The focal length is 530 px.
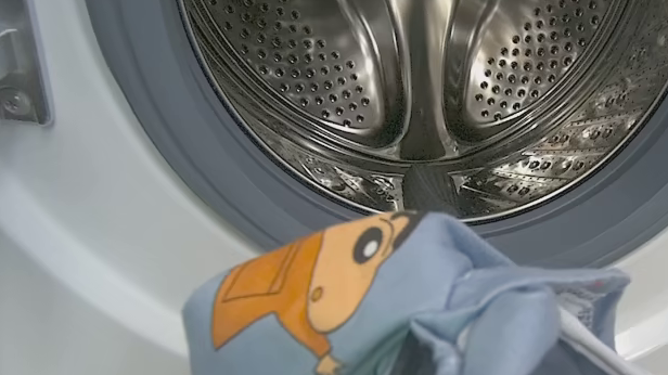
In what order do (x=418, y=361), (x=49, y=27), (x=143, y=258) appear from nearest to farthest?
1. (x=418, y=361)
2. (x=49, y=27)
3. (x=143, y=258)

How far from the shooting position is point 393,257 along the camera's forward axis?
0.314 ft

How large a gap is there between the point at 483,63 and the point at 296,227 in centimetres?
36.9

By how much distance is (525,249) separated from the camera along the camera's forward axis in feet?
1.067

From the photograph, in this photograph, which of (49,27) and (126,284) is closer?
(49,27)

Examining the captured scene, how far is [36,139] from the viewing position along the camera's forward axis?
27.5 centimetres

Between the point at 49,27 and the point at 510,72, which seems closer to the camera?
the point at 49,27

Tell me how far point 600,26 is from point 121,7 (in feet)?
1.618

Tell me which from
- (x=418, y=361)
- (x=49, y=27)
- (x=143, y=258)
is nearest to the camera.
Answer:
(x=418, y=361)

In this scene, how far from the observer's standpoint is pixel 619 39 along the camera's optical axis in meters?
0.541

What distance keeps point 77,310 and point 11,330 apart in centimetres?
3.8

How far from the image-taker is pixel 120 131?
27.3 centimetres

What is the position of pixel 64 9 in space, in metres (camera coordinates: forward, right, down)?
(0.245, -0.103, -0.069)

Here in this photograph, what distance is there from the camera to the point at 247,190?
0.979 ft

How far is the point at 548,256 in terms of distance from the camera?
31.2cm

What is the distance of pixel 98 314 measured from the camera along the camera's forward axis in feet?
1.008

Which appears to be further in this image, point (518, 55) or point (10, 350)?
point (518, 55)

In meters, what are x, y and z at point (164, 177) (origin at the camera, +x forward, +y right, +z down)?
(0.286, -0.079, -0.004)

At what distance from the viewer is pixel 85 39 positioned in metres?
0.251

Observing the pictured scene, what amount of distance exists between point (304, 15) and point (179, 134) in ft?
1.126

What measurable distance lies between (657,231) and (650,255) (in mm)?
19

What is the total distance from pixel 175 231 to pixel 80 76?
0.085m

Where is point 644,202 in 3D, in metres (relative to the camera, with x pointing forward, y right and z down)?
(0.287, 0.184, 0.007)
